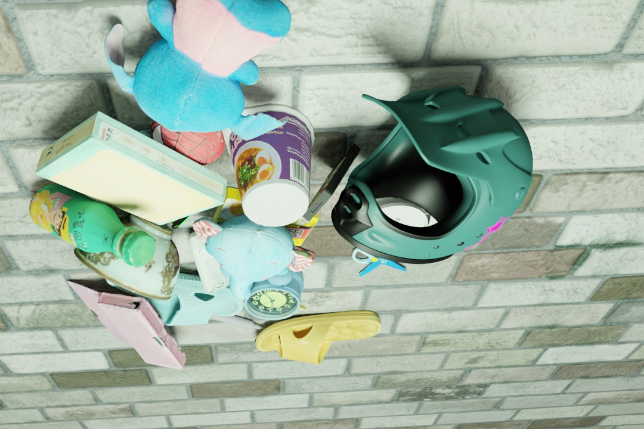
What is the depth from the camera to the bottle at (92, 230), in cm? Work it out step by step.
Opposite edges: (33, 197), (152, 257)
Real span across the view: about 17.9 cm
Span in pixels = sqrt((152 - 33)^2 + (257 - 197)^2) = 133 px
Focal length: about 550 px
Distance = focal length * real span / span in pixels = 550 * 17.9 / 133 = 74.0 cm
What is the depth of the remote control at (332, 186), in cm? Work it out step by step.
Opposite edges: (356, 145), (306, 220)
Real span across the view: about 12.1 cm
Span in pixels = sqrt((356 - 306)^2 + (220 - 145)^2) = 90 px
Distance = focal length * real span / span in pixels = 550 * 12.1 / 90 = 73.9 cm
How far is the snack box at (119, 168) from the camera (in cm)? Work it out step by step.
Opposite edges: (58, 138), (221, 204)
Real span across the view: about 22.3 cm
Span in pixels = sqrt((221 - 58)^2 + (204 - 138)^2) = 176 px
Distance = focal length * real span / span in pixels = 550 * 22.3 / 176 = 69.7 cm
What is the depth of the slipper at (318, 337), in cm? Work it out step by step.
Opposite edges: (255, 343), (380, 330)
Real span across the view: about 25.7 cm
Span in pixels = sqrt((380 - 255)^2 + (343 - 330)^2) = 126 px
Distance = focal length * real span / span in pixels = 550 * 25.7 / 126 = 112.2 cm
